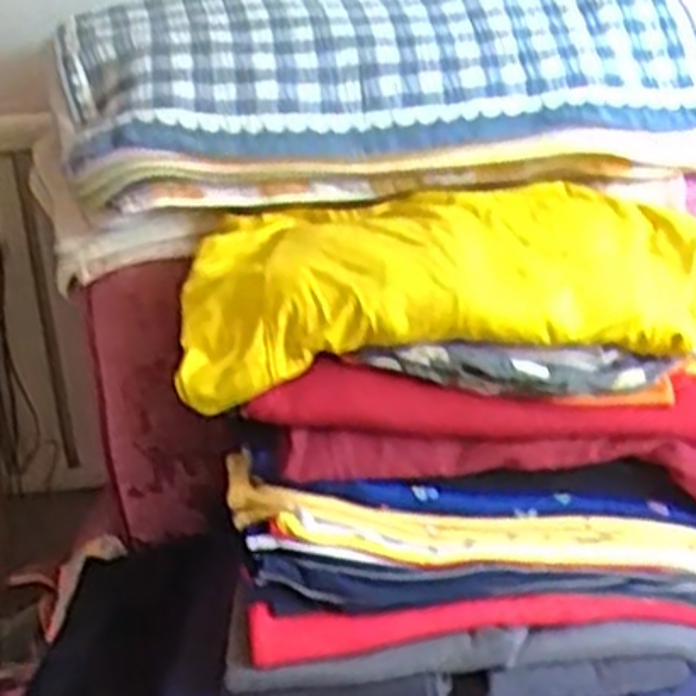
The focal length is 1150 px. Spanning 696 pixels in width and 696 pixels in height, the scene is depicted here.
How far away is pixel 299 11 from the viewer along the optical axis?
124.3 centimetres

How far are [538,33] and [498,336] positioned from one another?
0.415 m

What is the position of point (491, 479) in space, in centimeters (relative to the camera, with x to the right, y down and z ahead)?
(12.4, 11.4, 100.0)

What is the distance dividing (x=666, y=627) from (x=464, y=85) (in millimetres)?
563

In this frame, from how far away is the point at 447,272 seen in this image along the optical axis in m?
1.011

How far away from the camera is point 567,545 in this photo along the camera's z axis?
100.2 cm

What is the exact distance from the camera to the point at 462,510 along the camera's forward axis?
1007mm

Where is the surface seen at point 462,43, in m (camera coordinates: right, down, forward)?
(0.121, -0.322, 1.209)

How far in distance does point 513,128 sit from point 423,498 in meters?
0.399

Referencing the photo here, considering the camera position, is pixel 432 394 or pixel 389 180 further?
pixel 389 180

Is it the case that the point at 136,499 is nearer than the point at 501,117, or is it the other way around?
the point at 501,117

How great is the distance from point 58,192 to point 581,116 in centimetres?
54.5

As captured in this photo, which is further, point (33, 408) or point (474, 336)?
point (33, 408)

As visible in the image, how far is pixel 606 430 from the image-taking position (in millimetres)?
992

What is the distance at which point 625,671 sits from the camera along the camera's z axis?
0.998 meters

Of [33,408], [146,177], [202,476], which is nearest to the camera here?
[146,177]

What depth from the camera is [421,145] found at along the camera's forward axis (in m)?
1.152

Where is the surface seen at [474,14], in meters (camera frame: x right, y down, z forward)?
(0.138, -0.364, 1.251)

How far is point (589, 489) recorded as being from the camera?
1.007m

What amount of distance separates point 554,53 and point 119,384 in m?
0.568

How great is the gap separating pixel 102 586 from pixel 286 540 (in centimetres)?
27.3

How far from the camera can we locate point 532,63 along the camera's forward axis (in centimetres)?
119.0

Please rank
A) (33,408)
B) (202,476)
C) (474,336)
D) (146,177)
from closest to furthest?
(474,336)
(146,177)
(202,476)
(33,408)
